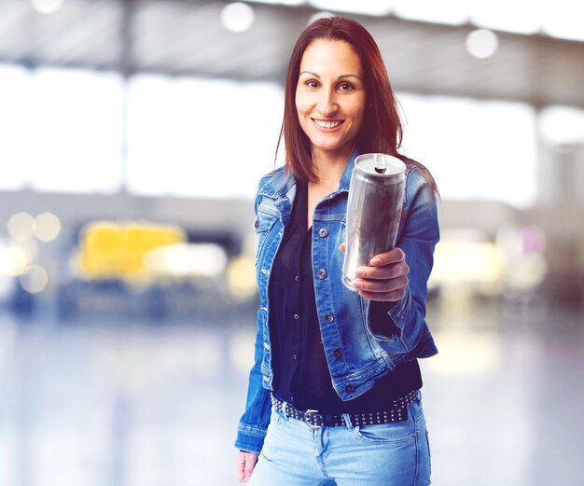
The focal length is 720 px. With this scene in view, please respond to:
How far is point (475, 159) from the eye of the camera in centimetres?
1728

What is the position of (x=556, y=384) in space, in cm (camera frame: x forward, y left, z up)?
(623, -229, -123)

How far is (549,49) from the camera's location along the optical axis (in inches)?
603

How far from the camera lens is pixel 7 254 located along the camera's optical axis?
14.2 m

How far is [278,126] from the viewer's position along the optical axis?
59.9 inches

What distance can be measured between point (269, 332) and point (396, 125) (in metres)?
0.45

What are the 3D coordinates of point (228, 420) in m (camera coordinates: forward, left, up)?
(4.78, 0.42, -1.18)

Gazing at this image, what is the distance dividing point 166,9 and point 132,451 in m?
11.3

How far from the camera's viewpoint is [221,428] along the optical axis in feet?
15.0

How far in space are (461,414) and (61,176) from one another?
1317 cm

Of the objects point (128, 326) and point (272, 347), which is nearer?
point (272, 347)

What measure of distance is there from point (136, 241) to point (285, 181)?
43.2ft

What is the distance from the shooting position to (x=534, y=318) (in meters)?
13.1

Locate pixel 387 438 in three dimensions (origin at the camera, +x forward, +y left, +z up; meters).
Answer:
(1.23, -0.16, -0.34)

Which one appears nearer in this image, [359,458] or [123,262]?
[359,458]

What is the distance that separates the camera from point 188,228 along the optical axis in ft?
50.7

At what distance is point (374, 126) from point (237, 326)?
10.2 m

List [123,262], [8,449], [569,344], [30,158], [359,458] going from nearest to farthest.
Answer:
[359,458], [8,449], [569,344], [123,262], [30,158]

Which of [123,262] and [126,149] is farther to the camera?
[126,149]

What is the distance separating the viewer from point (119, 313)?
1317cm

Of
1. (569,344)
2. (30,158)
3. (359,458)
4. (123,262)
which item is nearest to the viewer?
(359,458)

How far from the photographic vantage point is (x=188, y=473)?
12.1 feet

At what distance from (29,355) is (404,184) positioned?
7372 mm
